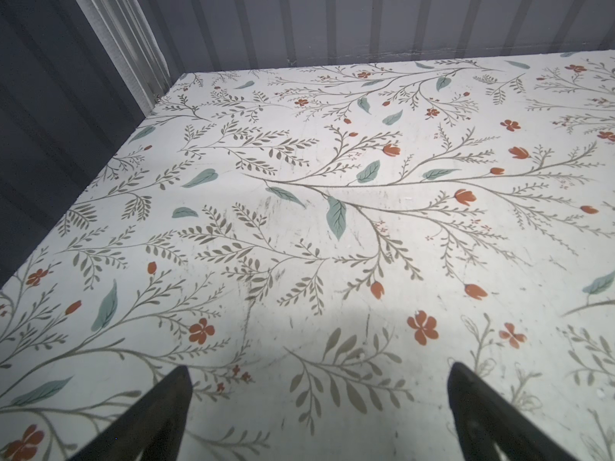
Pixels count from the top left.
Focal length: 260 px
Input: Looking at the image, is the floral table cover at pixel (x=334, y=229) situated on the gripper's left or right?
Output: Easy: right.
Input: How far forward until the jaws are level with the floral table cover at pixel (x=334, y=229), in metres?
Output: Still 0.108 metres.
